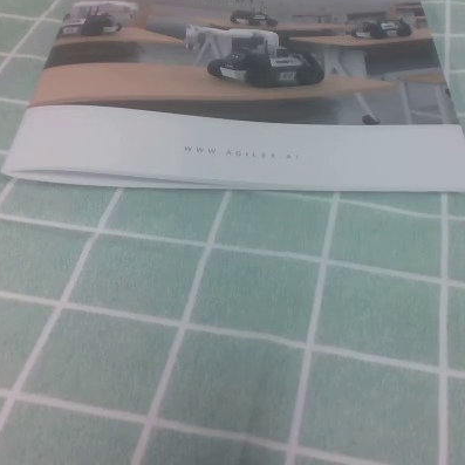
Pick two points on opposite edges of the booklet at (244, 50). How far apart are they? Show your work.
Physical span: about 20.9 cm
Opposite edges: (53, 47), (437, 55)
Span in the image = sqrt((437 - 53)^2 + (55 - 47)^2) = 384 px
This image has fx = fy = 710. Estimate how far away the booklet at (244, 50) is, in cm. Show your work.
Distance from the camera = focal length * physical span / span in the image = 710 * 20.9 / 384 = 38.6 cm
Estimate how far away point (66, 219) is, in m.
0.302
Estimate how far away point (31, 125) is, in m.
0.334
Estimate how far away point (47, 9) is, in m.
0.434
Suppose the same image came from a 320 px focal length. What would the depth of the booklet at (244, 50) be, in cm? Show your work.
Distance from the camera = focal length * physical span / span in the image = 320 * 20.9 / 384 = 17.4 cm
